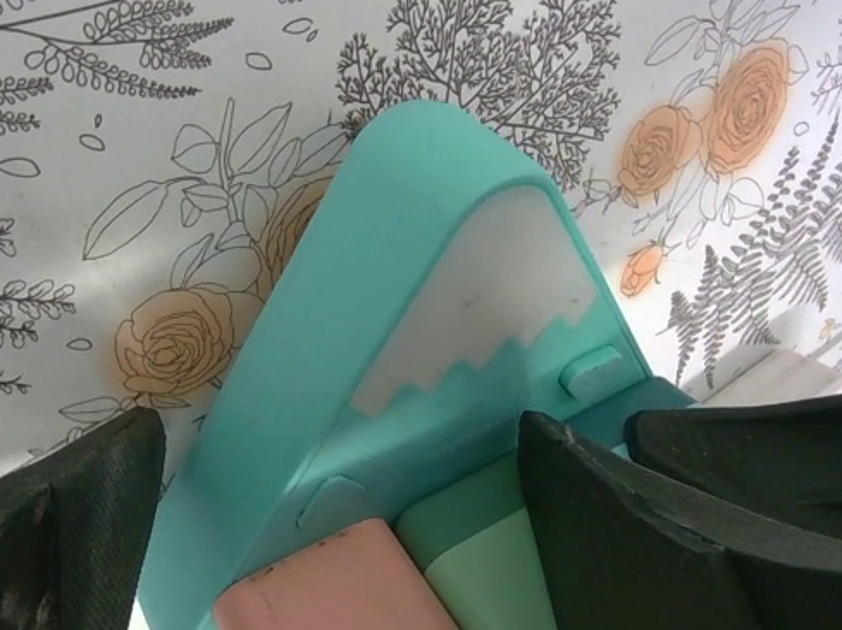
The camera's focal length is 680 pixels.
The light green USB plug is not as close as the teal socket to which side edge of the photo, right or left? Answer: Left
A person stands opposite the camera, facing it. Is 'reach left from the light green USB plug' the right advice for getting the teal socket? Answer: No
